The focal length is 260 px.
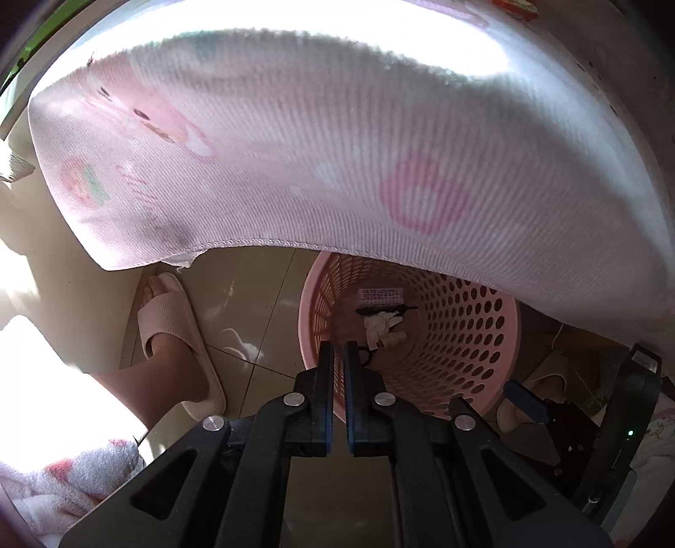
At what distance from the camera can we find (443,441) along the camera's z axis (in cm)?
6.2

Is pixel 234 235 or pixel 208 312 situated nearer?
pixel 234 235

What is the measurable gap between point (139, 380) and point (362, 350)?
343mm

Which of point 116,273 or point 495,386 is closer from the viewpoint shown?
point 495,386

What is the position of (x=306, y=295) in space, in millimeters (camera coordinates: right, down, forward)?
(-25, 12, 225)

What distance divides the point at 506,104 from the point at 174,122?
0.070m

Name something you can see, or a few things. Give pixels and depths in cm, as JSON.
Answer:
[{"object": "pink-and-white cartoon-print cloth", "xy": [337, 160], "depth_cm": 4.6}]

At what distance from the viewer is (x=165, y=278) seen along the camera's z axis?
400 millimetres

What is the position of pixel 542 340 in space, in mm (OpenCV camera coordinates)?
(486, 139, 456)

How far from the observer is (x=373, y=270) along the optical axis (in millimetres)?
406

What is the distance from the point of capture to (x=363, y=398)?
0.082 metres

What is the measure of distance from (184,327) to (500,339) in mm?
461

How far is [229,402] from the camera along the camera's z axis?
1.311 ft

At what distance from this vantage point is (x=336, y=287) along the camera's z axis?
14.15 inches

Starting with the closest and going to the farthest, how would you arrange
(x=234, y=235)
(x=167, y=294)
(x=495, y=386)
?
(x=234, y=235) → (x=495, y=386) → (x=167, y=294)

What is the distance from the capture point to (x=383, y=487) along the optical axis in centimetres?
39.0

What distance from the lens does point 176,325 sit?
0.355 m

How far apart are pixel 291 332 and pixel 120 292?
31.1 centimetres
